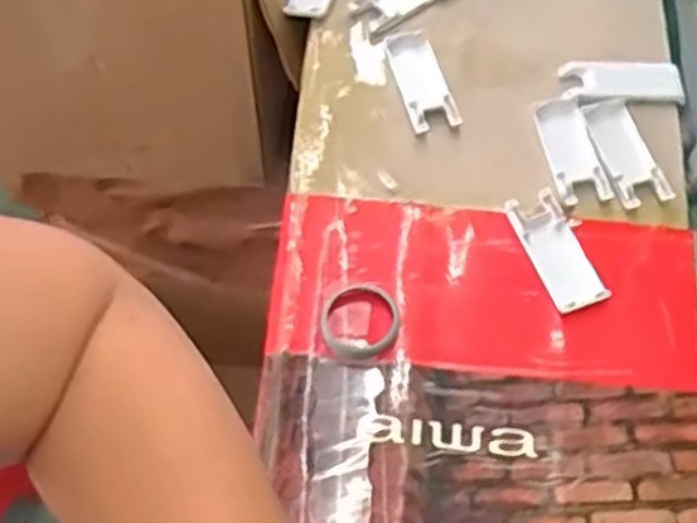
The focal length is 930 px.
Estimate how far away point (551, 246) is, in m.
0.719
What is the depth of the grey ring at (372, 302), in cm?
68.7
